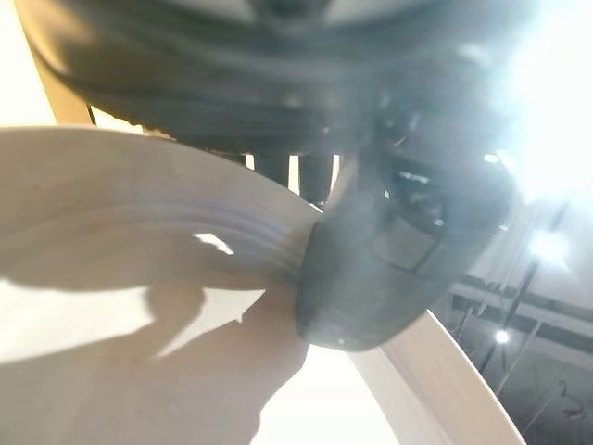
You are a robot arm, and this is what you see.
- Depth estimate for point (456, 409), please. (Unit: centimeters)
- The depth is 12.8 cm.
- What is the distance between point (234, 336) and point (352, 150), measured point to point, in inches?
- Roughly 3.6 in.
